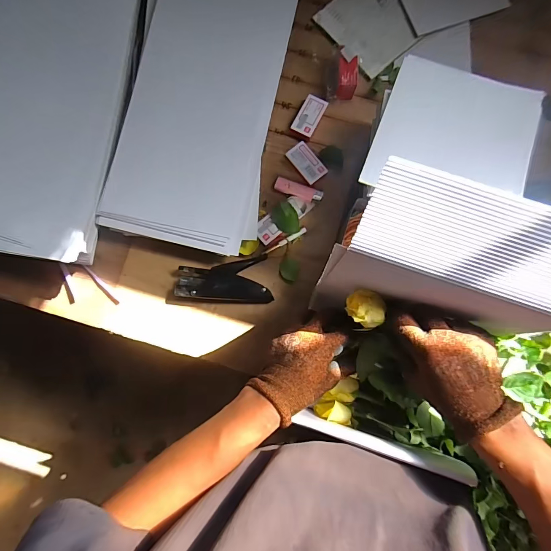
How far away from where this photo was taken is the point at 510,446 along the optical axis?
29.1 centimetres

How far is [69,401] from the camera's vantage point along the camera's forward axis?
1.363m

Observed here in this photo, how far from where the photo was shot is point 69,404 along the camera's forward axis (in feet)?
4.454

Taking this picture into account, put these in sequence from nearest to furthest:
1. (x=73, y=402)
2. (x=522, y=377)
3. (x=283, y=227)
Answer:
1. (x=522, y=377)
2. (x=283, y=227)
3. (x=73, y=402)

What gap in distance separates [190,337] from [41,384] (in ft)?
4.216

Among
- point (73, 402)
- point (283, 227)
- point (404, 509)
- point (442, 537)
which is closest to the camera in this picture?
point (442, 537)

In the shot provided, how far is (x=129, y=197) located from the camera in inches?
21.60

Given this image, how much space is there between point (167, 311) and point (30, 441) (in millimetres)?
1361

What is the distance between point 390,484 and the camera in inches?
13.21

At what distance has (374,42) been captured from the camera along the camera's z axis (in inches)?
23.68

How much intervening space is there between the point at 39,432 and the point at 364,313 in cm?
162.9

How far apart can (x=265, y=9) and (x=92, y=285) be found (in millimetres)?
554

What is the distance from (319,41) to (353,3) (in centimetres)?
9.6

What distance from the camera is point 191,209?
0.553 metres

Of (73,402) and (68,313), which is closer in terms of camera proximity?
(68,313)

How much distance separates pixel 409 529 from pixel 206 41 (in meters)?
0.735

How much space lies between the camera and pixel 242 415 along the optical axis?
0.336 m

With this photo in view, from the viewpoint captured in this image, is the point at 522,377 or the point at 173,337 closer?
the point at 522,377

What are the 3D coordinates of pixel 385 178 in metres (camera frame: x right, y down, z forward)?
(0.082, -0.072, 0.255)

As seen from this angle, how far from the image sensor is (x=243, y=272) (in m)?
0.546

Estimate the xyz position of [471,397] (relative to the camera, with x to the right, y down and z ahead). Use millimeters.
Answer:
(178, 111, 303)

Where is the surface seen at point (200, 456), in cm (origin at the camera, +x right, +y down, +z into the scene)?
(-7.3, 17.4, 31.7)
